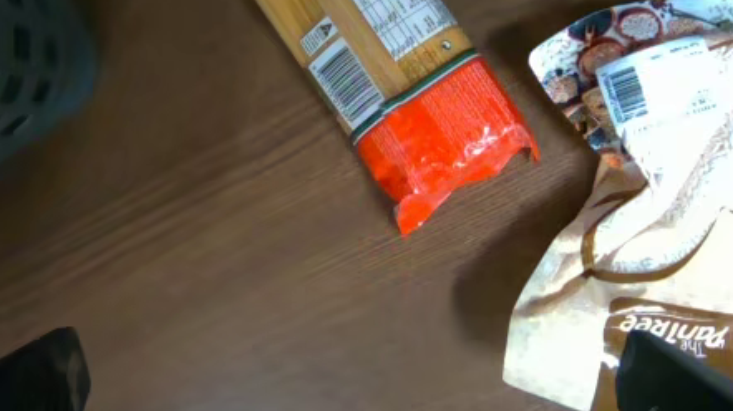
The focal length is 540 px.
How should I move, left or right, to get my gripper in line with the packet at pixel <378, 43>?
The answer is right.

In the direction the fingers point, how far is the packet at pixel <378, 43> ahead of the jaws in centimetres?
About 21.2 cm.

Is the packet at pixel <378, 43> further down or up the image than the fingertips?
In the image, the packet at pixel <378, 43> appears further up.

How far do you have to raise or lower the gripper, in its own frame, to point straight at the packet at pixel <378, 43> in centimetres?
0.9 cm up relative to the gripper axis.

